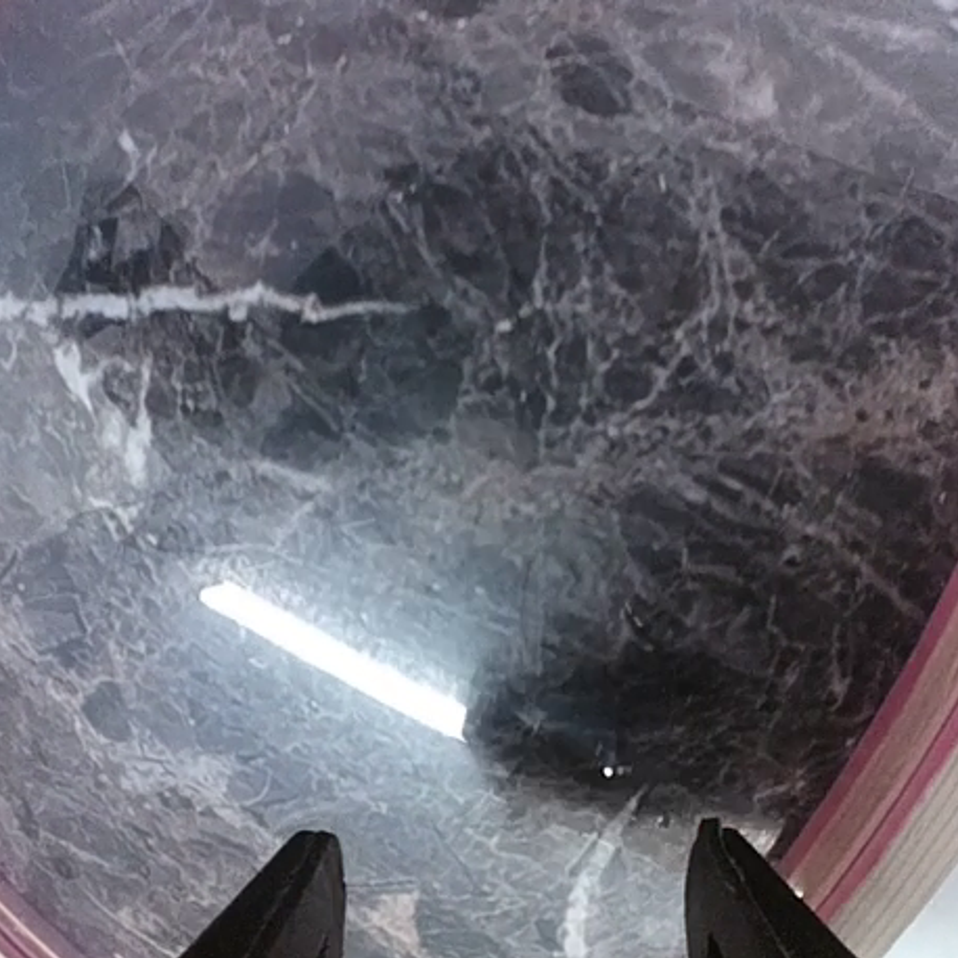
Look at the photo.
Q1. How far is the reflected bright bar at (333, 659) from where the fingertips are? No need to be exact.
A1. 57 mm

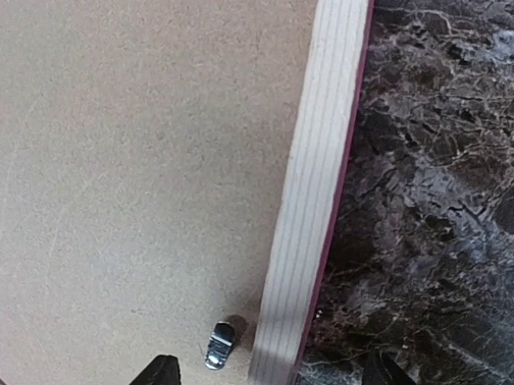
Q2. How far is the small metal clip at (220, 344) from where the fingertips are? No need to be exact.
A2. 25 mm

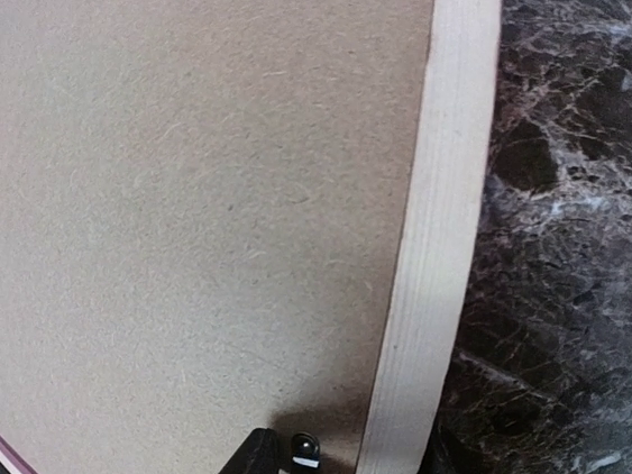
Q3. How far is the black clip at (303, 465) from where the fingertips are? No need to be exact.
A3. 15 mm

